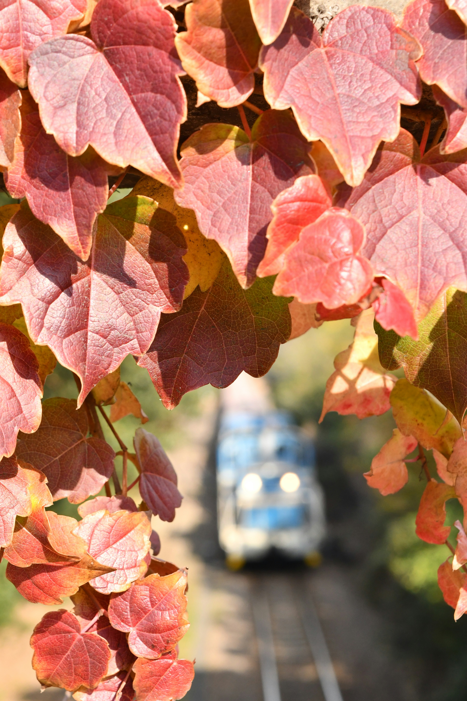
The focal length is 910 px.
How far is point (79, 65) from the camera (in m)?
0.483
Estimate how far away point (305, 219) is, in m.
0.481
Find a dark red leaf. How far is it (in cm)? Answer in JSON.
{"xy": [241, 183], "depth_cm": 50.3}
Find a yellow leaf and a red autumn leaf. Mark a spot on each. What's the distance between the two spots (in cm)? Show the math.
Yellow leaf: pixel (197, 243), depth ≈ 55.7 cm
Red autumn leaf: pixel (344, 81), depth ≈ 49.4 cm
Difference across the image ≈ 11.4 cm
Depth difference = 55.7 − 49.4 = 6.3 cm
Straight-line distance = √(difference across the image² + depth difference²) = √(11.4² + 6.3²) = 13.0 cm
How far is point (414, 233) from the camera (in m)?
0.507
